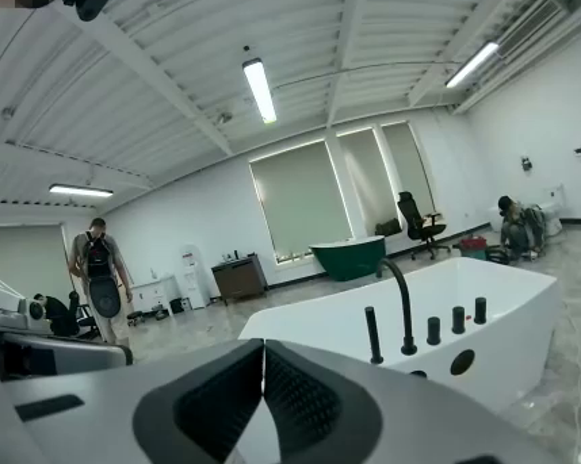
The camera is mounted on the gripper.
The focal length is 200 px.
- green tub visible: Yes.
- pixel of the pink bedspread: Not in this picture.
